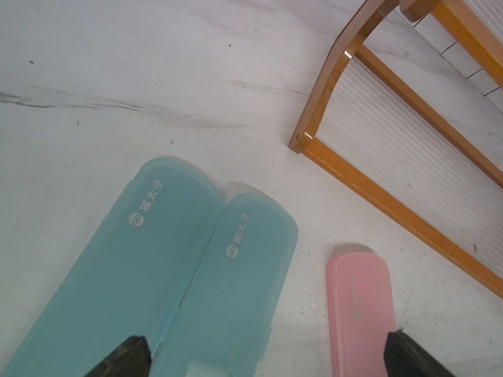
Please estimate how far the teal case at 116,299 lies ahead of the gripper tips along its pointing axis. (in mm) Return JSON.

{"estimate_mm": 63}

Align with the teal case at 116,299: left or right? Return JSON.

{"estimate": "left"}

